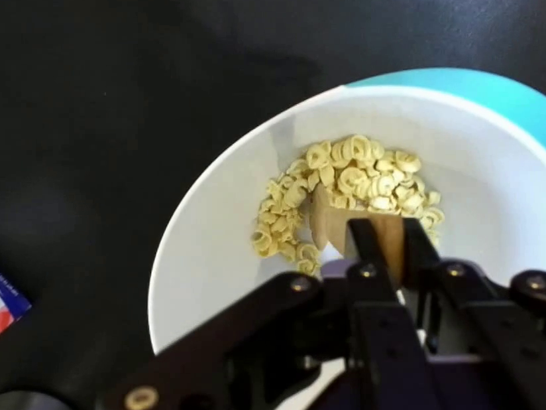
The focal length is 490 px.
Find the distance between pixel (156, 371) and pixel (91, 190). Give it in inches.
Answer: about 15.9 in
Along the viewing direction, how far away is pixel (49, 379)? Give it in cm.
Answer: about 53.5 cm
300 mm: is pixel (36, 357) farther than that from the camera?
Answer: yes
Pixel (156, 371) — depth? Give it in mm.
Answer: about 93 mm
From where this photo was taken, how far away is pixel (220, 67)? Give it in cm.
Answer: about 42.0 cm
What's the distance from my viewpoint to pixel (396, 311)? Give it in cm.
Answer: about 10.3 cm
